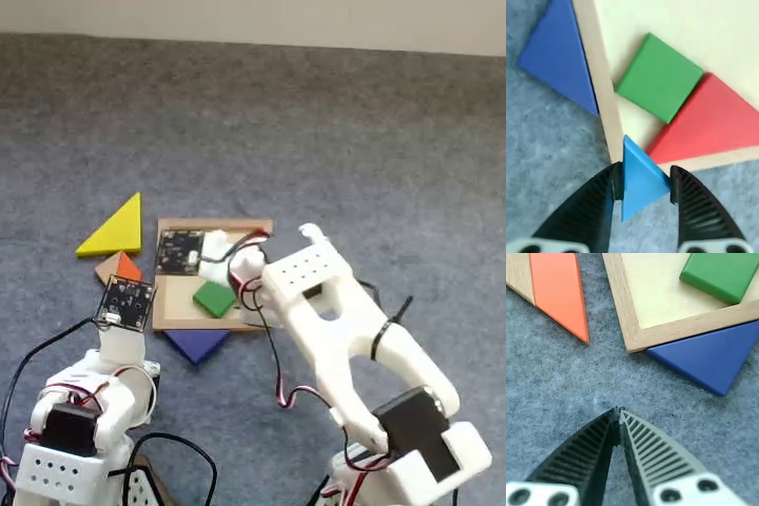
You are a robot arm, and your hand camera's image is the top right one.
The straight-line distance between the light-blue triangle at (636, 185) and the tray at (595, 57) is 68 mm.
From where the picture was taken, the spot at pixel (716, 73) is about 138 mm away.
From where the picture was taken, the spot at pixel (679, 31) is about 130 mm away.
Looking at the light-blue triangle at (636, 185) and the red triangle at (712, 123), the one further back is the red triangle.
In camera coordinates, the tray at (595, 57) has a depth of 125 mm.
